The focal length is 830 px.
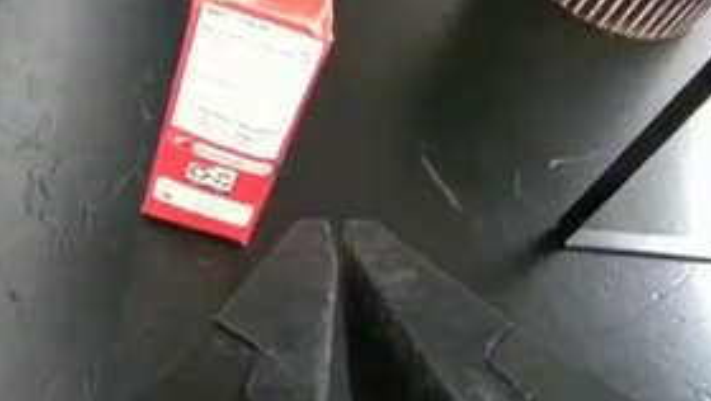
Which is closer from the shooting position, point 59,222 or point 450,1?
point 59,222

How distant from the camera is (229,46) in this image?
0.788 feet

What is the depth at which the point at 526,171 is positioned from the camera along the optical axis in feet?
1.287

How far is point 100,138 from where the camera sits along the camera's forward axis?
32.9cm

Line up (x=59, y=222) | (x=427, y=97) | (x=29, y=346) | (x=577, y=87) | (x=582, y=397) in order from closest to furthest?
(x=582, y=397) < (x=29, y=346) < (x=59, y=222) < (x=427, y=97) < (x=577, y=87)

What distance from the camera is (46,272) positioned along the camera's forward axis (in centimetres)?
29.1

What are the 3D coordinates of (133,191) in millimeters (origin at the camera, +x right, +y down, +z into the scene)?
(-87, -4, 320)

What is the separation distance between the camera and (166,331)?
11.58 inches

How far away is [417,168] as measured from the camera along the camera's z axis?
1.223 feet

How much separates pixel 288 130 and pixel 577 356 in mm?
158

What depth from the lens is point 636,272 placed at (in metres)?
0.378

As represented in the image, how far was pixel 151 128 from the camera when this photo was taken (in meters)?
0.340

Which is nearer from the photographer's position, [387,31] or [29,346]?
[29,346]

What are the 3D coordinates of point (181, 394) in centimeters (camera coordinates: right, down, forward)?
(-1.4, 1.5, 6.4)

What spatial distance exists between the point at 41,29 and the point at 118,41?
0.033m

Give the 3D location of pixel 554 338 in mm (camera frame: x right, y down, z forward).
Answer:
(78, 54, 346)

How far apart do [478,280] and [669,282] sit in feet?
0.303

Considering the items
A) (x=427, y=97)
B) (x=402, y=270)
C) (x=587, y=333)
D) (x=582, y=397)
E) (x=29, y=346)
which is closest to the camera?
(x=582, y=397)

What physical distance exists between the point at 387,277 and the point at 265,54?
0.163 meters

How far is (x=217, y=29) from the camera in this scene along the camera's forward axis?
0.772 feet

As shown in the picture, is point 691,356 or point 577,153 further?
point 577,153

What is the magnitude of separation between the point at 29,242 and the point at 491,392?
0.262m

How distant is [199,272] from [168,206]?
27 mm
